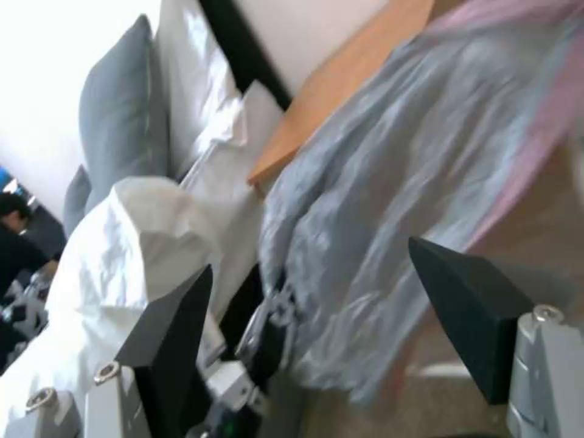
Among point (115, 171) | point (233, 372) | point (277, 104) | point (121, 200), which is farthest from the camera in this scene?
point (277, 104)

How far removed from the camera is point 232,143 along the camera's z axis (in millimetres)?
711

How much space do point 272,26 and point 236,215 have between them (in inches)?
15.86

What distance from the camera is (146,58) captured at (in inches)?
27.50

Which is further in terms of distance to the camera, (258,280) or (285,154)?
(258,280)

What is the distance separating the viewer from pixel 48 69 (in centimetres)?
92.5

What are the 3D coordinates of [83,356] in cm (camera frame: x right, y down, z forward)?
(-33.0, 16.0, 46.3)

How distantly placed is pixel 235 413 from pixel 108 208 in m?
0.33

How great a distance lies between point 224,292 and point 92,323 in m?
0.23

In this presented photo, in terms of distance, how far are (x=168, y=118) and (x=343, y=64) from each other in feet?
1.52

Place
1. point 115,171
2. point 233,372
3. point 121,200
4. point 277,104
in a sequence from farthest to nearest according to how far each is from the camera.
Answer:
point 277,104
point 115,171
point 121,200
point 233,372

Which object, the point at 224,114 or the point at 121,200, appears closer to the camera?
the point at 121,200

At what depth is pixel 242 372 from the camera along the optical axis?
0.27 meters

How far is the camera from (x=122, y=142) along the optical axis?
66.9 centimetres

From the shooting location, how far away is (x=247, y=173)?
0.72 metres

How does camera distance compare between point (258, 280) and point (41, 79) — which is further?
point (41, 79)

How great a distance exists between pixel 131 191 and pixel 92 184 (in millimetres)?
360

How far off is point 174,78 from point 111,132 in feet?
0.60

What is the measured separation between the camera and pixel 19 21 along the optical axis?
2.872 ft

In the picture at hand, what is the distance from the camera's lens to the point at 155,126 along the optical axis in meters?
0.72

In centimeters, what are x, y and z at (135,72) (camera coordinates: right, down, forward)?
(-36.6, -26.1, 68.3)

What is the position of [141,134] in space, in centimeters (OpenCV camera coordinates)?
(-35.0, -15.2, 68.2)

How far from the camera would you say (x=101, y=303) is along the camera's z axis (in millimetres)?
471
